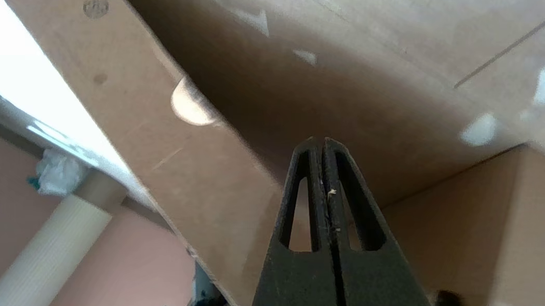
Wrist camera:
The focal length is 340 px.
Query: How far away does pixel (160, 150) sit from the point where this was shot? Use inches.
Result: about 5.9 inches
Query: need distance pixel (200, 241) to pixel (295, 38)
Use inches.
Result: about 4.9 inches
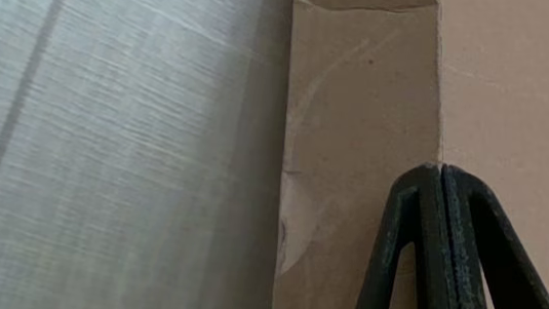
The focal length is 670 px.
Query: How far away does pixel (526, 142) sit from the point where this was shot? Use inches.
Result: about 7.9 inches
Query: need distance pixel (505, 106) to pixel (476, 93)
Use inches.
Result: about 0.4 inches
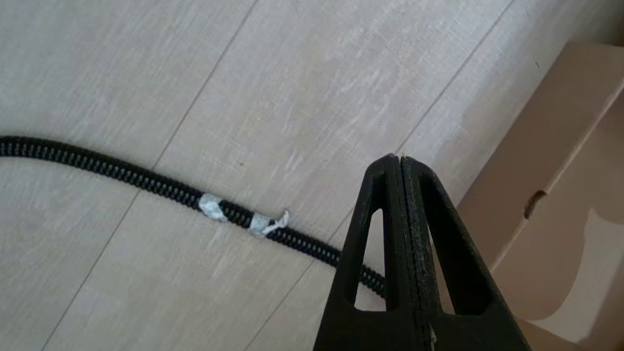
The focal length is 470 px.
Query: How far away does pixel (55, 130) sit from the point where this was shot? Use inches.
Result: about 19.7 inches
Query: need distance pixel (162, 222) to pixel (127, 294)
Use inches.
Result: about 4.2 inches
